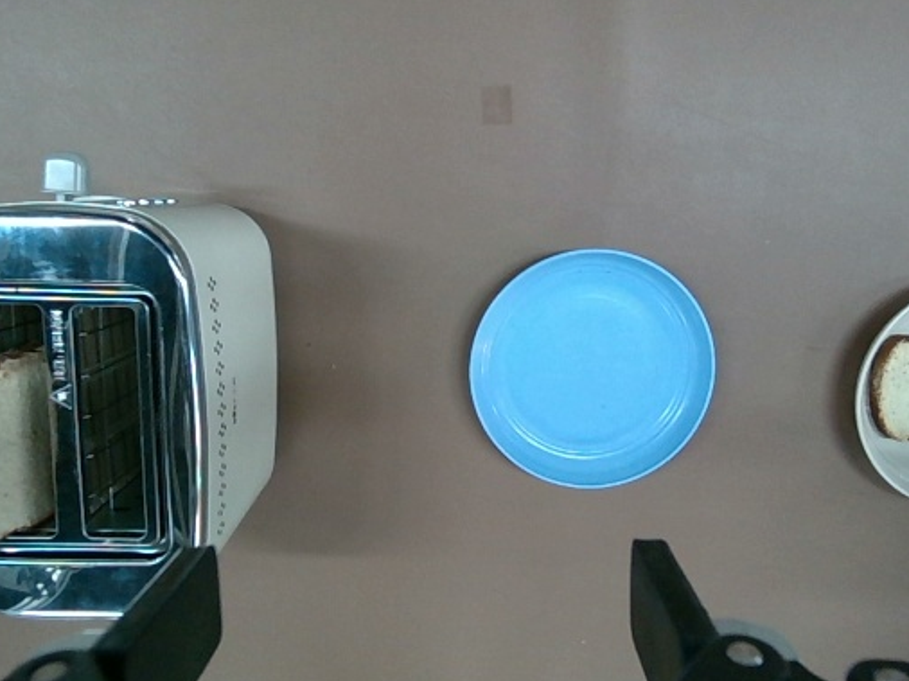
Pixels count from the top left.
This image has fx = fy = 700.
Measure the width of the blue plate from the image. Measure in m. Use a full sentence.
The blue plate has a width of 0.196 m.
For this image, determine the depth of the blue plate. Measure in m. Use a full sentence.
From the lens, the blue plate is about 0.576 m away.
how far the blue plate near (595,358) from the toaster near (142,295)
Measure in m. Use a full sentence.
The distance from the blue plate near (595,358) to the toaster near (142,295) is 0.346 m.
